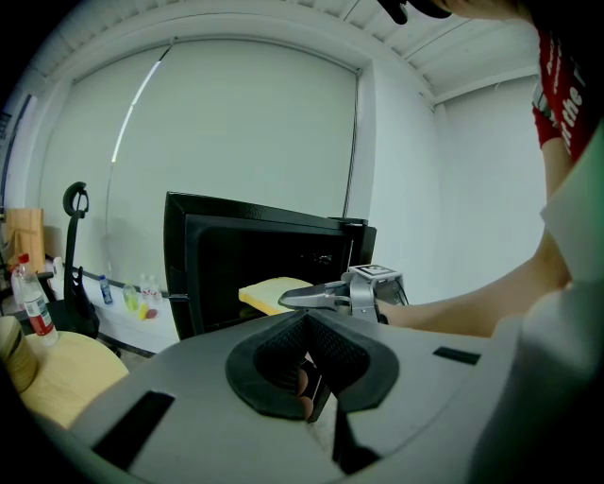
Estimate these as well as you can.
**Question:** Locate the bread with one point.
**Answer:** (268, 291)

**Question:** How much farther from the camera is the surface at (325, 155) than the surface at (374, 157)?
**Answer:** 12.7 cm

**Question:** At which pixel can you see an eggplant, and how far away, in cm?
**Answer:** not in frame

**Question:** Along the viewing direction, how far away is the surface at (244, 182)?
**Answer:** 77.4 cm

